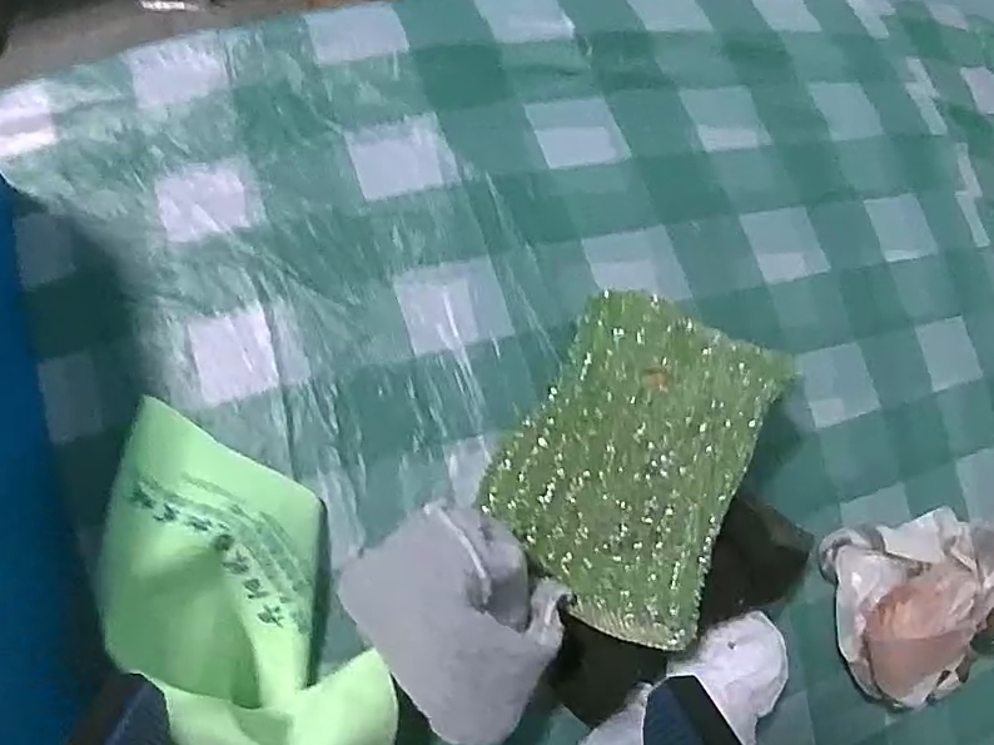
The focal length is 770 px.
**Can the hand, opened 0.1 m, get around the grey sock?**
yes

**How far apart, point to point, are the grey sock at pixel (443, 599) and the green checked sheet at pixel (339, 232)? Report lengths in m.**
0.133

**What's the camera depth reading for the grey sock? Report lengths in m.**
0.193

